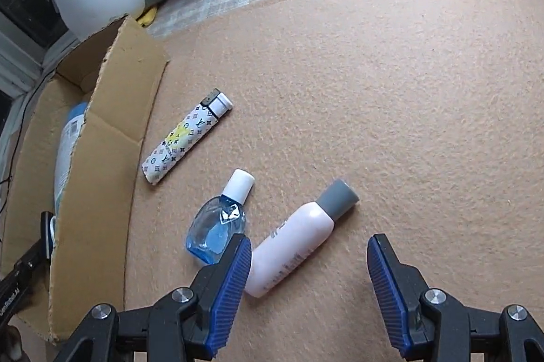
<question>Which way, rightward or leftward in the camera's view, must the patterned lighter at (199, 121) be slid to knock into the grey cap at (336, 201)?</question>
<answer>rightward</answer>
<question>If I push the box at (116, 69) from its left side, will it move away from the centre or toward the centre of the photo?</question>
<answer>toward the centre</answer>
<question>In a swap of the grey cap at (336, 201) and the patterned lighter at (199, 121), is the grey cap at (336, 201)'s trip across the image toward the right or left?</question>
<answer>left</answer>
